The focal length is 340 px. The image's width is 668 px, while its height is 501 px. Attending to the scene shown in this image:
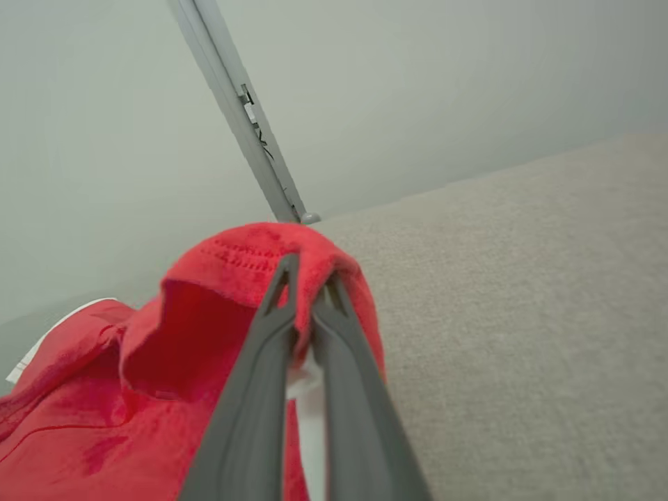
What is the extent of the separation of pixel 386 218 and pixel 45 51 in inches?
24.38

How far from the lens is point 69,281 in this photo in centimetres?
78.4

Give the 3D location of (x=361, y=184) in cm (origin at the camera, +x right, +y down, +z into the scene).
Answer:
(4.9, -12.2, 62.5)

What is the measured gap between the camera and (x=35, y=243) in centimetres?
71.9

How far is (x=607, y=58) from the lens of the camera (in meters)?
0.496

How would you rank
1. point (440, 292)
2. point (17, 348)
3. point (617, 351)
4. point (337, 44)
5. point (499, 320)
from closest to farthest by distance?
1. point (617, 351)
2. point (499, 320)
3. point (440, 292)
4. point (17, 348)
5. point (337, 44)

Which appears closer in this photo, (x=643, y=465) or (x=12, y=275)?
(x=643, y=465)

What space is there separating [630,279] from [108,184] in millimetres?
762

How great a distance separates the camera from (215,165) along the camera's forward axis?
60.8cm

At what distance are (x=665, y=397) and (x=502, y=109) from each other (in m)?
0.509

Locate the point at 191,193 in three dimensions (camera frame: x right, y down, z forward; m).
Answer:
(-0.279, -0.111, 0.642)

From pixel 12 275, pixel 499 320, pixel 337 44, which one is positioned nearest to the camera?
pixel 499 320

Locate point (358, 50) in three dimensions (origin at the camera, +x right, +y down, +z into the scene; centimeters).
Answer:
(3.5, -29.7, 50.1)

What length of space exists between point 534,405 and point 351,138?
1.648 feet

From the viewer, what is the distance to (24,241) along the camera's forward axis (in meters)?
0.717

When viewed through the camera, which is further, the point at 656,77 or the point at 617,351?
the point at 656,77

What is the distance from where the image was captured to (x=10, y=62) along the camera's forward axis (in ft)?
1.661

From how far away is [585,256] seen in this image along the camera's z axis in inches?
8.15

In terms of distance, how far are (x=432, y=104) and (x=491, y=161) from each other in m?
0.147

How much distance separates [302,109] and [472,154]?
29.6 cm

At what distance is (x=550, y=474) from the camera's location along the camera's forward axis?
130 millimetres

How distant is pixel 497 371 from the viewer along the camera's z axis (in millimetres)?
166

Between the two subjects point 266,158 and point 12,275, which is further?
point 12,275
